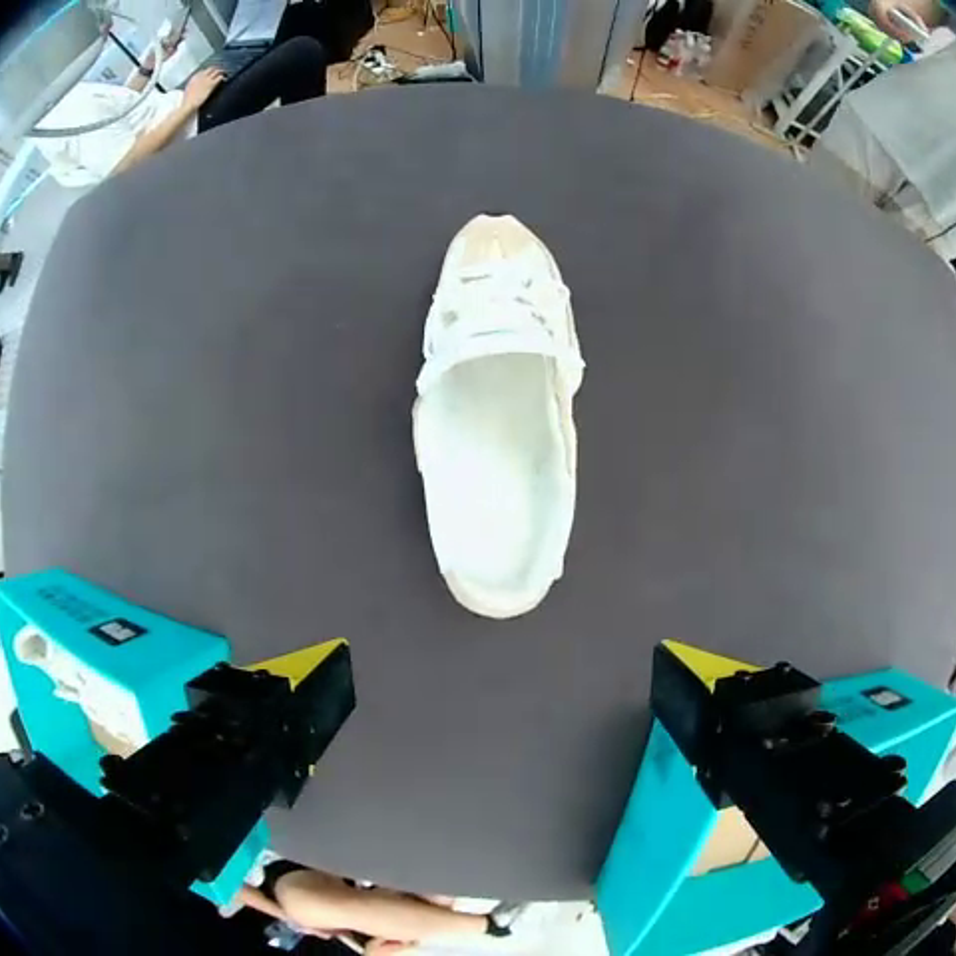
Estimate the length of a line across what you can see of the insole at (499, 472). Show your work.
True size ~ 7.8 cm
Edges: (426, 479), (565, 466)
Apparent size = sqrt((565 - 426)**2 + (479 - 466)**2) = 140 px
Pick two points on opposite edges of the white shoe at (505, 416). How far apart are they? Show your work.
True size ~ 8.4 cm
Edges: (414, 411), (571, 420)
Apparent size = sqrt((571 - 414)**2 + (420 - 411)**2) = 157 px
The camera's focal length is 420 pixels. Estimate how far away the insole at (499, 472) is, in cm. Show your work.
Depth = focal length * true size / apparent size = 420 * 7.8 / 140 = 23.4 cm
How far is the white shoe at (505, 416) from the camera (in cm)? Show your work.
Depth = focal length * true size / apparent size = 420 * 8.4 / 157 = 22.5 cm
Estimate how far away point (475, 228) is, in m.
0.26
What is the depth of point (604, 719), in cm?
32.8
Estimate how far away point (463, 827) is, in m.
0.33
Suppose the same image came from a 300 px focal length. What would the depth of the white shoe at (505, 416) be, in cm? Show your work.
Depth = focal length * true size / apparent size = 300 * 8.4 / 157 = 16.1 cm
